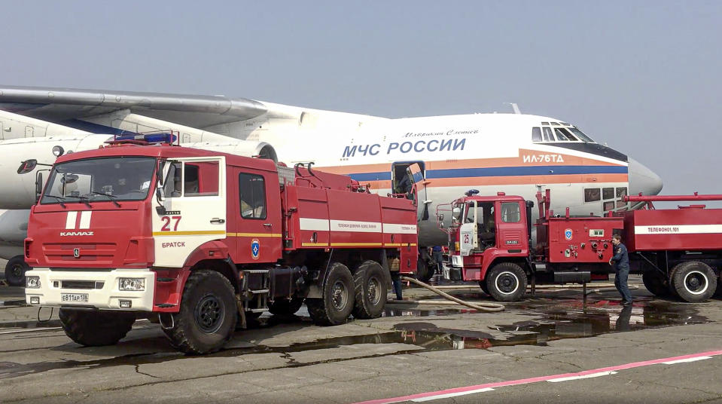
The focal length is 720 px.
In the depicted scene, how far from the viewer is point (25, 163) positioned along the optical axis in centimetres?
926

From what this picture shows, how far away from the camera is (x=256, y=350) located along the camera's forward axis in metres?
9.00

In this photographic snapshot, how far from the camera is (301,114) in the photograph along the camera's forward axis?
813 inches

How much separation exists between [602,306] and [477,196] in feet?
12.3

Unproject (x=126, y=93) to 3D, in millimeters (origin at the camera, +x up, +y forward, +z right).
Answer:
(2761, 18344, -5983)

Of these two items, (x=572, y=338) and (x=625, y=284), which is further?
(x=625, y=284)

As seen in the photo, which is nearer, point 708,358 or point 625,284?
point 708,358

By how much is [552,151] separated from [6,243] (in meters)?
15.2

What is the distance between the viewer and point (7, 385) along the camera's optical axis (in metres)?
6.74

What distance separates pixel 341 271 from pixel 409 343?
254 centimetres

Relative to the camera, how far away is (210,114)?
66.5ft

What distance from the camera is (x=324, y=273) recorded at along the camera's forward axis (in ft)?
37.0

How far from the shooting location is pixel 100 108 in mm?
18422

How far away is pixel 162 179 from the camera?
8453 mm

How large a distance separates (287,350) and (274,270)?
151 centimetres

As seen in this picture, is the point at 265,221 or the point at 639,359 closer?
the point at 639,359

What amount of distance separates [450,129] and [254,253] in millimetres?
9336

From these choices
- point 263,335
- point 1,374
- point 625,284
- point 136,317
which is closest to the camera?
point 1,374

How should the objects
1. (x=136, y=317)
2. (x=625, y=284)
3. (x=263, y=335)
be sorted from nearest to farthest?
(x=136, y=317) → (x=263, y=335) → (x=625, y=284)

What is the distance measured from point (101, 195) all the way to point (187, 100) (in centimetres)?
1105

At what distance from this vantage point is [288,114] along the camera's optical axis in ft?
67.8

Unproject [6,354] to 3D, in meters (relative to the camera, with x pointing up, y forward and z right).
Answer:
(-1.84, 8.66, -4.28)

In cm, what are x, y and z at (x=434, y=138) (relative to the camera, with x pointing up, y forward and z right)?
(157, 1773, 182)
